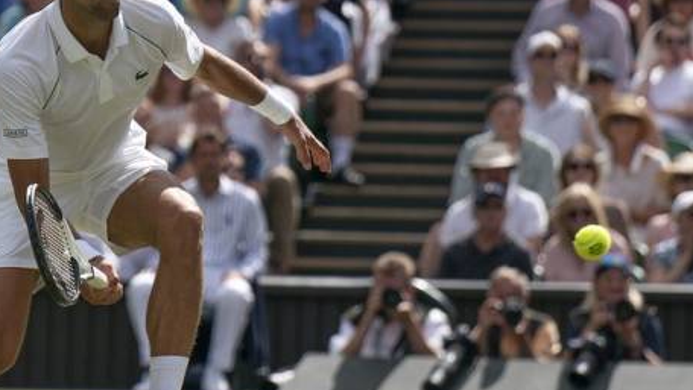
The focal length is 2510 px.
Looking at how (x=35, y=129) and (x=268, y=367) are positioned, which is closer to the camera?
(x=35, y=129)

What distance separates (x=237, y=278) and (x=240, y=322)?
0.33 meters

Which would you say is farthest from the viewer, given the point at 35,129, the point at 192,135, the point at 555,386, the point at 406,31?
the point at 406,31

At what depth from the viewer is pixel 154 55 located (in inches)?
324

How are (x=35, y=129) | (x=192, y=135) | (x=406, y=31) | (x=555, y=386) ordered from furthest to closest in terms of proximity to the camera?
1. (x=406, y=31)
2. (x=192, y=135)
3. (x=555, y=386)
4. (x=35, y=129)

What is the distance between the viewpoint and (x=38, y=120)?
26.0ft

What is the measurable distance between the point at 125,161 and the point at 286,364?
8.73m

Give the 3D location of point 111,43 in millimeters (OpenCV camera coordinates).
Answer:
(-758, -491, 8091)

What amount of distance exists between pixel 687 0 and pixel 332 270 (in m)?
3.28

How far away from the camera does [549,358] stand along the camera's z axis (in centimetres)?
1557

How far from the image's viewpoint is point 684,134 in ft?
59.1

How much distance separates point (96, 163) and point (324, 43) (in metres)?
10.7

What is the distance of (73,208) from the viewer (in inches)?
330

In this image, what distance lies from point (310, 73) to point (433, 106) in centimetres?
149

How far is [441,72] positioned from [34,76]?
12.9m

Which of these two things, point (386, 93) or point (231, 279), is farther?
point (386, 93)

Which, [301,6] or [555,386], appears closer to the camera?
[555,386]

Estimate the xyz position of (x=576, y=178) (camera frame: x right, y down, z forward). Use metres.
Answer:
(1.50, -0.11, 16.43)

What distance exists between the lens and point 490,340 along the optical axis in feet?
50.9

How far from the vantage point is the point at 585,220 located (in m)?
15.5

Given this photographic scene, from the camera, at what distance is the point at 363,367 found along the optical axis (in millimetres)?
15601

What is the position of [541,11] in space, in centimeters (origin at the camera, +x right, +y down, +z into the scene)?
(148, -139, 1908)

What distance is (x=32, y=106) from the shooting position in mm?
7915
